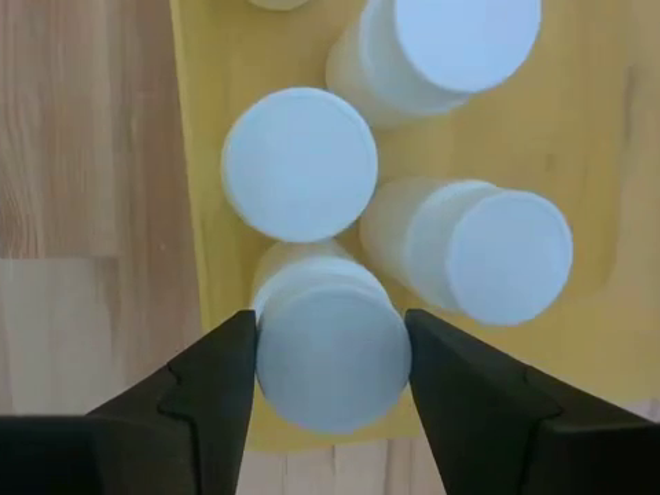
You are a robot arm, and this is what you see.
Where along the depth axis is pixel [336, 281], counting from the camera (metres)? Roughly is fine. -> 0.10m
Need depth of pixel [182, 178] from the camera. In metres, please. Roughly is fine. -> 0.17m
I want to know how far pixel [283, 175] is from the camera. In metres, please. Roughly is fine. -> 0.11m
If you stretched a string from pixel [70, 424] straight to pixel [268, 304], how long would it be (metres)? Roughly is fine. -> 0.07m
